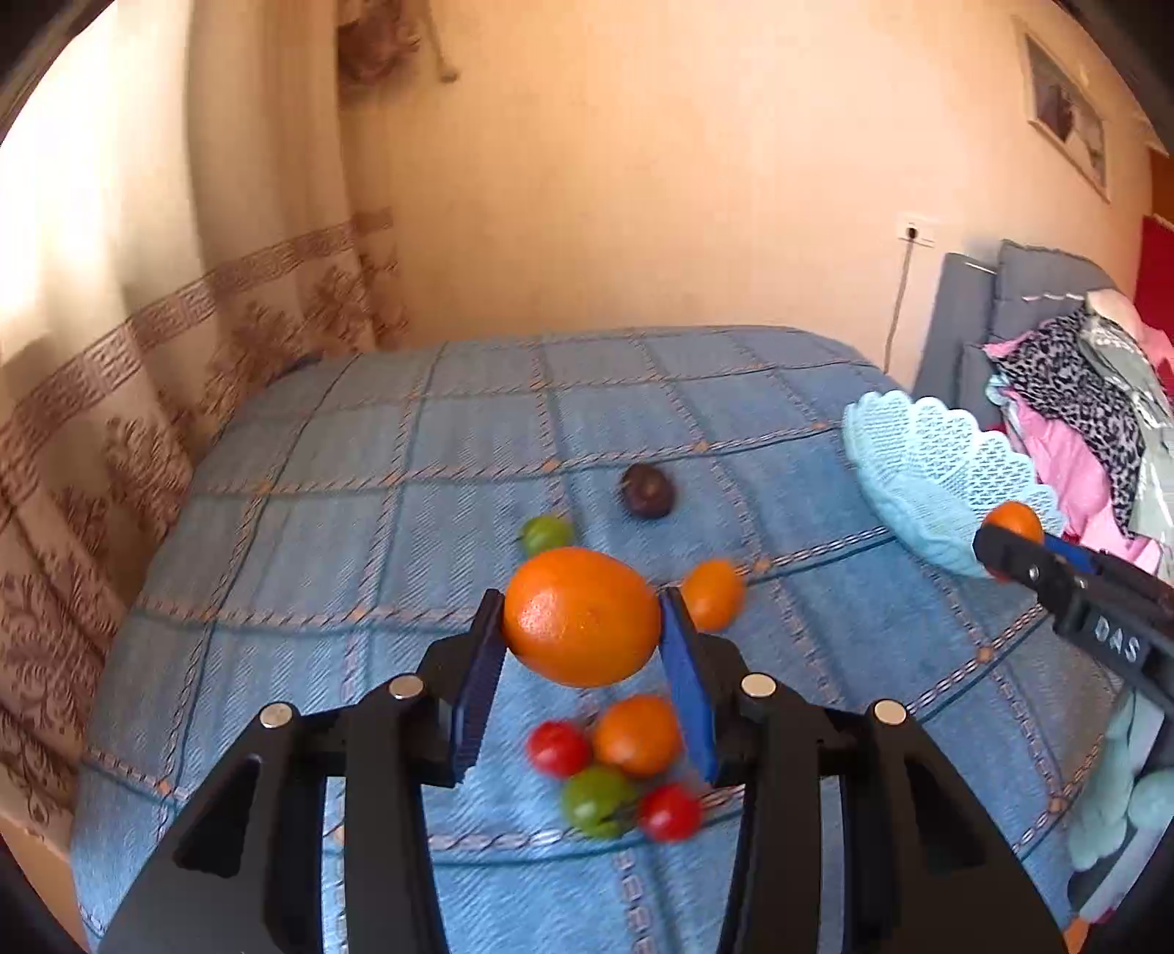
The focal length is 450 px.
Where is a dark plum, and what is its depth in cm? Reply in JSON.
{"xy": [648, 490], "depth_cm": 30.3}
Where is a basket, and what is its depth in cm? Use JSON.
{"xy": [932, 478], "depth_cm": 32.1}
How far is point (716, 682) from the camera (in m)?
0.074
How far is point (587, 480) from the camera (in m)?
0.341
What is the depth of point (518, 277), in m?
1.063
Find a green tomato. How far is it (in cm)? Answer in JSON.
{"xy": [599, 802], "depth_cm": 14.6}
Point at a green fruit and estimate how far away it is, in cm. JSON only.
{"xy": [547, 533], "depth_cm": 27.4}
